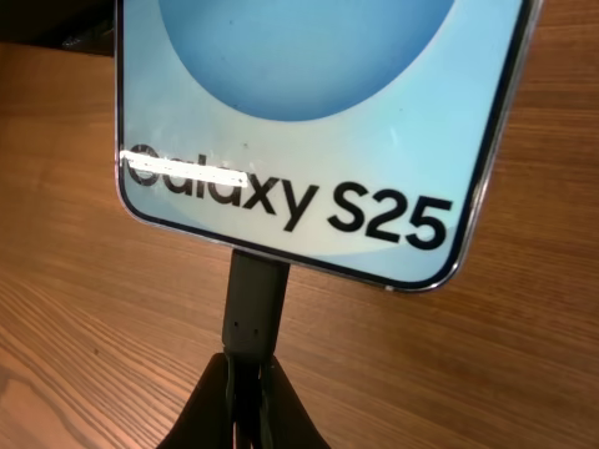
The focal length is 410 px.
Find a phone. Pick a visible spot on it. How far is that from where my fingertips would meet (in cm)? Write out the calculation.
Where the fingertips would meet: pixel (244, 371), depth ≈ 9.5 cm
Phone: pixel (312, 110), depth ≈ 6.8 cm
Ahead = object depth - fingertip depth = 6.8 - 9.5 = -2.7 cm
Right of the fingertips ≈ 1.1 cm
Down from the fingertips ≈ -5.4 cm
Straight-line distance = √(ahead² + right² + down²) = √((-2.7)² + 1.1² + (-5.4)²) = 6.1 cm
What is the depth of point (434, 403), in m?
0.273
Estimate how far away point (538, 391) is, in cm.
24.8
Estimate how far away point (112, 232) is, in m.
0.467
